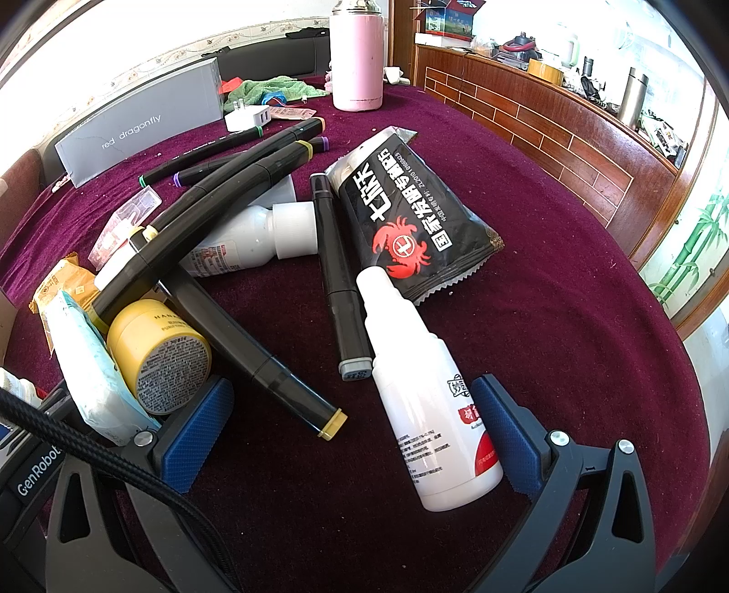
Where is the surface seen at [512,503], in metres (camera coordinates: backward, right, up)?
(-0.075, 0.064, -0.081)

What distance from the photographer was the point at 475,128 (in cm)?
27.2

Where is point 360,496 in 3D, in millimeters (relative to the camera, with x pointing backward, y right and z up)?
(-84, 4, -71)

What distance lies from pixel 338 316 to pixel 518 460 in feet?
0.282

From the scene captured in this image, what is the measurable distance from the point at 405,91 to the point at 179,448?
0.490 m

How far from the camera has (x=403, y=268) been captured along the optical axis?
4.86 inches

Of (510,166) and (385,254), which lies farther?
(510,166)

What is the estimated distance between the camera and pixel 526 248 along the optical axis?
0.154 metres

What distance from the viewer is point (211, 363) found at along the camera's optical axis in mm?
114

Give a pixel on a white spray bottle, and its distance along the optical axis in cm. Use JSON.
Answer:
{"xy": [428, 411], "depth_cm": 7.8}

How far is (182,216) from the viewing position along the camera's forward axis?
0.341 ft

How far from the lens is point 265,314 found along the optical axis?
0.129 meters

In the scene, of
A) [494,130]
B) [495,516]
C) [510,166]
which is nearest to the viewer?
[495,516]

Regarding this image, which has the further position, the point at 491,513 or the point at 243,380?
the point at 243,380

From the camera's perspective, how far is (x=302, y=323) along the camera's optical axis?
12.7cm

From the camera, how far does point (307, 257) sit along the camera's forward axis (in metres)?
0.150

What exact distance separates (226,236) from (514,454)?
0.146 m

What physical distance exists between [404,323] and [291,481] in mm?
73
